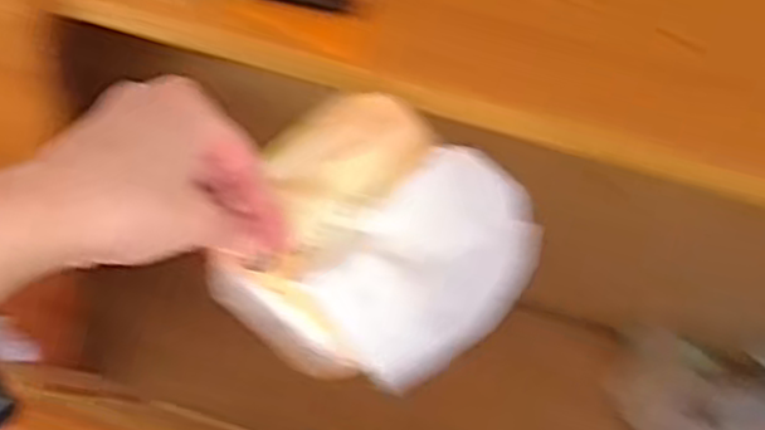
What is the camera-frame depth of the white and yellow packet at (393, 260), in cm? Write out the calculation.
Edges: (263, 154), (510, 310)
Actual size parallel to the image plane ~ 15.2 cm
Apparent size = sqrt((510 - 263)**2 + (310 - 154)**2) = 292 px
Focal length ~ 970 px
Depth = focal length * actual size / apparent size = 970 * 15.2 / 292 = 50.5 cm
